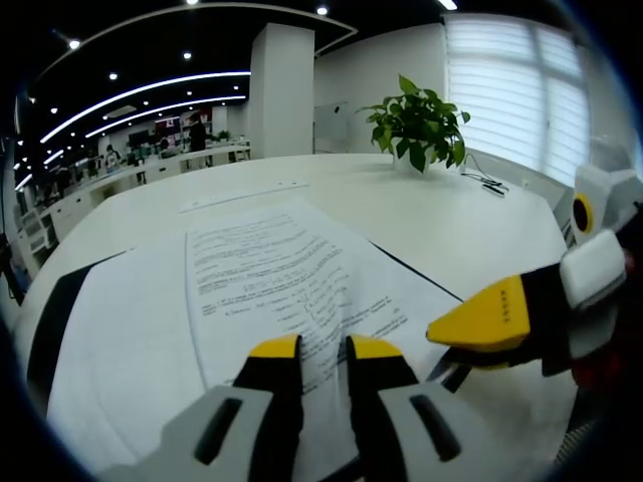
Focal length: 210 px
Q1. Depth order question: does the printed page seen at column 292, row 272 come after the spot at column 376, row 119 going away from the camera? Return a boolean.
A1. false

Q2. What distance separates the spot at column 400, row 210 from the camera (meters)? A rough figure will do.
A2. ~0.35 m

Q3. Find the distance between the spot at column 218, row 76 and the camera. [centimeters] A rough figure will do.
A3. ~348 cm

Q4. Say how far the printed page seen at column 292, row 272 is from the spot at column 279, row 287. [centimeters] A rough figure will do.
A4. ~2 cm

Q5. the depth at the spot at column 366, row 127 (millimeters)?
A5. ~2625 mm

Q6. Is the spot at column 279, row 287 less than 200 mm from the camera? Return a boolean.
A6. true

